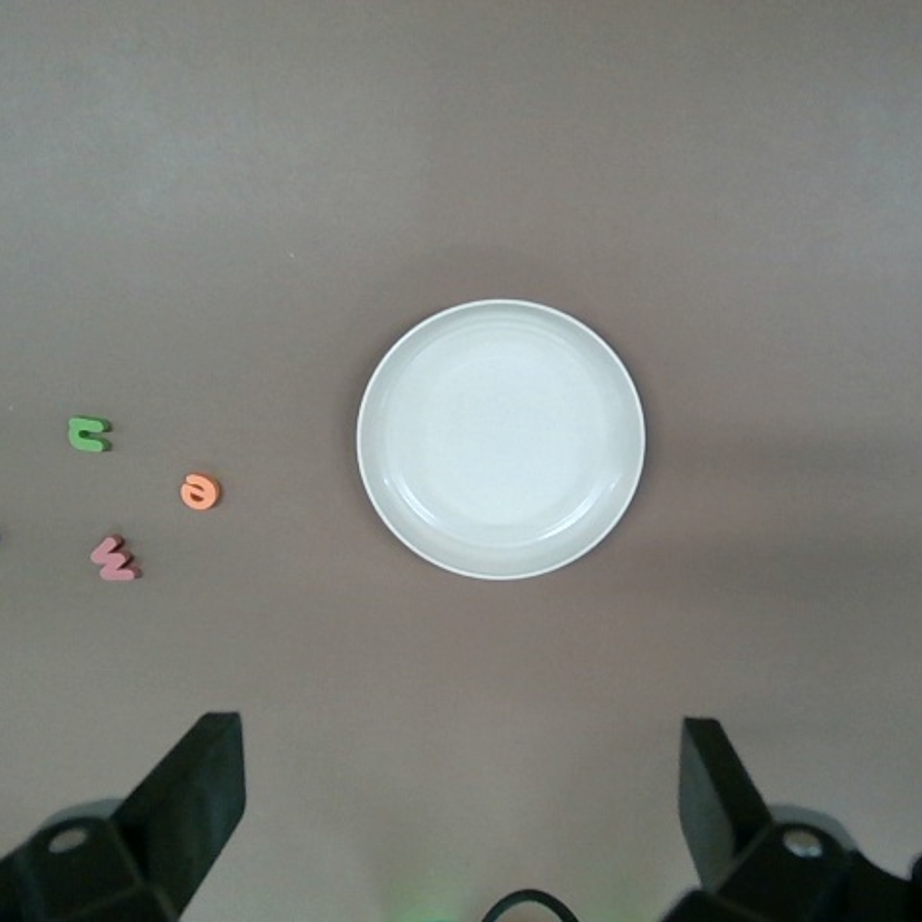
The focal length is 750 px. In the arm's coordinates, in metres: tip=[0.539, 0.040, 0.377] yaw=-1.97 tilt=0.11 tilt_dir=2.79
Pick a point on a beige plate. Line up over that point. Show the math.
Beige plate: pixel (500, 436)
Where the gripper would land: (494, 427)
Error right in the picture ≈ 0.004 m
Error up in the picture ≈ -0.007 m
Picture right, in the arm's axes = (cos(yaw), sin(yaw)) = (cos(-1.97), sin(-1.97)) = (-0.389, -0.921)
Picture up, in the arm's axes = (-sin(yaw), cos(yaw)) = (0.921, -0.389)
Move = error right · picture right + error up · picture up = 0.004 · (-0.389, -0.921) + (-0.007) · (0.921, -0.389) = (-0.008, -0.001) m
Goal = tip + move = (0.539, 0.040) + (-0.008, -0.001) = (0.531, 0.039) m
Distance to move = √((-0.008)² + (-0.001)²) = 0.008 m
Lined up before the move (within 0.02 m)? 0.008 < 0.02, so yes
